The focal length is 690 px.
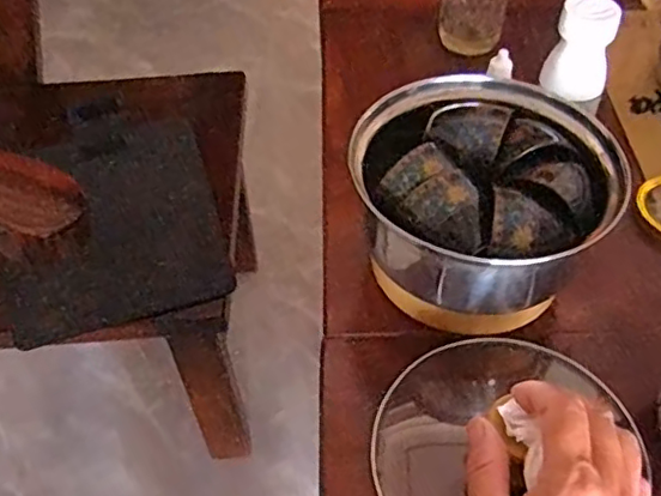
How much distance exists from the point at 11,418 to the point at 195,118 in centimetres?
59.5

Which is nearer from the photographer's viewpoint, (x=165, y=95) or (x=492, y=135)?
(x=492, y=135)

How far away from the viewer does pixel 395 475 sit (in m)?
0.447

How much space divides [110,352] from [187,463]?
245 mm

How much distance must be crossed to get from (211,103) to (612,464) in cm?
83.5

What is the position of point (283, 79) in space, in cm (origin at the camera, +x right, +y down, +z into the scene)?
(-11.5, -41.2, 172.0)

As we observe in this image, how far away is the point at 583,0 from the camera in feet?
1.628

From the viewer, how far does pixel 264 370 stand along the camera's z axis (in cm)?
119.8

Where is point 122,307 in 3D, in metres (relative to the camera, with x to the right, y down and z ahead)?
(-0.236, 0.068, 0.803)

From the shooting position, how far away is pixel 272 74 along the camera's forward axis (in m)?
1.715

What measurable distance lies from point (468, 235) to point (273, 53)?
1.497m

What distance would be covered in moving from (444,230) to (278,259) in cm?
103.5

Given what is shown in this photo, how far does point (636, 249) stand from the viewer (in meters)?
0.497

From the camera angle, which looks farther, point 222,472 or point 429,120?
point 222,472

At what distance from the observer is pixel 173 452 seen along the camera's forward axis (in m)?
1.119

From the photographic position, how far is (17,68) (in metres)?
1.051

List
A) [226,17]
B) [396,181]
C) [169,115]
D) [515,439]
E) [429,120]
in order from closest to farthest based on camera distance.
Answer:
[515,439] < [396,181] < [429,120] < [169,115] < [226,17]

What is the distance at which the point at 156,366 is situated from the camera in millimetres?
1193

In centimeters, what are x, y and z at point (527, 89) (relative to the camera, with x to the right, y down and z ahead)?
(13.2, -10.6, 45.9)

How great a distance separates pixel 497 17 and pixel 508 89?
198 millimetres

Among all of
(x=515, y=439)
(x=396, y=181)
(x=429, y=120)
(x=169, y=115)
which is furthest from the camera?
(x=169, y=115)

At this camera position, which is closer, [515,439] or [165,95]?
[515,439]

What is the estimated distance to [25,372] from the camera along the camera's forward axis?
120.7 centimetres
